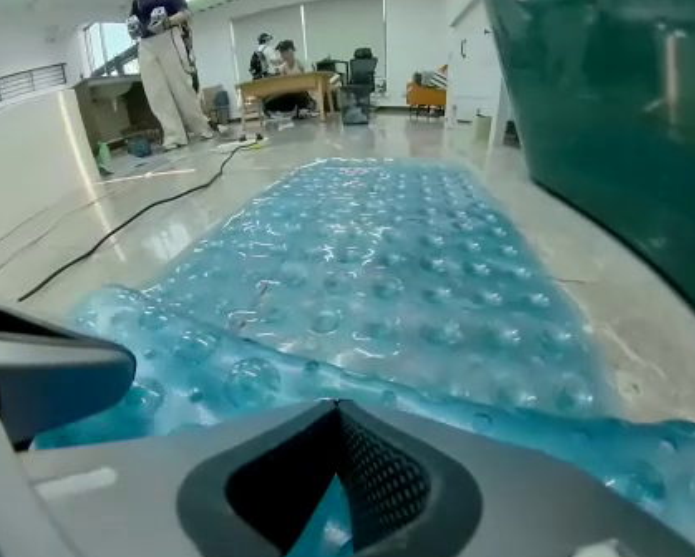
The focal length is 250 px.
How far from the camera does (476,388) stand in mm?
133

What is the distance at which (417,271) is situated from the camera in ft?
0.743

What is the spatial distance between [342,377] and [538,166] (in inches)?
24.09

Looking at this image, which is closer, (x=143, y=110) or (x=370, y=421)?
(x=370, y=421)

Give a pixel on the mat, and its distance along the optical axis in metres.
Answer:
(388,264), 0.237 metres

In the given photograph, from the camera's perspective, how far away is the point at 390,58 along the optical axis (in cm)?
376.2

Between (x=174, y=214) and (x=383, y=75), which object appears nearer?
(x=174, y=214)

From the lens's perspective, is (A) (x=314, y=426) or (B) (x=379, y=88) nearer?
(A) (x=314, y=426)

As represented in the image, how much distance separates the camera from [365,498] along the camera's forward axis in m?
0.080

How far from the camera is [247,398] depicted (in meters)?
0.135

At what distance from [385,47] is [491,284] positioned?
5.522 m

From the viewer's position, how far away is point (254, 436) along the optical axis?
72mm

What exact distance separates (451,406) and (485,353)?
47 millimetres

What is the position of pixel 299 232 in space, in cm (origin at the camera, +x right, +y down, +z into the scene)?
(-5.8, -5.5, 29.6)

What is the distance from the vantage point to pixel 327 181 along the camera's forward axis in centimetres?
45.7

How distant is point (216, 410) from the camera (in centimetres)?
13.0

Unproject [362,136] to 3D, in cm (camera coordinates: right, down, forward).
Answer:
(6.8, -62.6, 101.9)

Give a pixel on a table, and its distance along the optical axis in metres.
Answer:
(297, 78), 1.917 metres

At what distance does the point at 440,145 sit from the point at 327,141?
43.8 centimetres
